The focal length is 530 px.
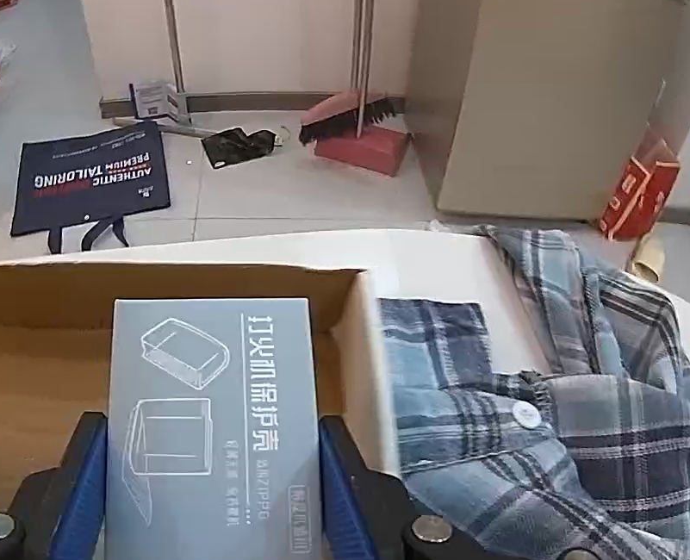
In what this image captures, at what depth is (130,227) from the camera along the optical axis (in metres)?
1.228

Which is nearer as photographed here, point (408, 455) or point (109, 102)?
point (408, 455)

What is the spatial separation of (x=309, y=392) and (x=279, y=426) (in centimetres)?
1.0

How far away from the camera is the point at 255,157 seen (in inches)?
56.50

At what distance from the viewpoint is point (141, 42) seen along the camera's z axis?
134.2 cm

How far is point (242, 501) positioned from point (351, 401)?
7.9 centimetres

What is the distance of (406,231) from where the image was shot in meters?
0.271

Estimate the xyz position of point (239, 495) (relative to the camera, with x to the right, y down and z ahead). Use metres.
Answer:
(-0.020, 0.044, 0.100)

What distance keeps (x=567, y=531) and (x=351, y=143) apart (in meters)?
1.346

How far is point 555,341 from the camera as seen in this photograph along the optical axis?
221 millimetres

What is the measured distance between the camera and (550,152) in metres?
1.216

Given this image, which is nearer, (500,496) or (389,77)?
(500,496)

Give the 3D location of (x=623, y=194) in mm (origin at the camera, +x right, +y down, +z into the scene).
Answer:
(788, -230, 1314)

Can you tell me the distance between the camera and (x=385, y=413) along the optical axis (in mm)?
147

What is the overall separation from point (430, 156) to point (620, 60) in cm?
57.2

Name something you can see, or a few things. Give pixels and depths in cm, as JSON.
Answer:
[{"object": "cardboard box", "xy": [80, 294], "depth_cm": 17.2}, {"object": "flat grey-blue carton", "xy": [214, 436], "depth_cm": 10.5}]

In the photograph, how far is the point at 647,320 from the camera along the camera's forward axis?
8.60 inches
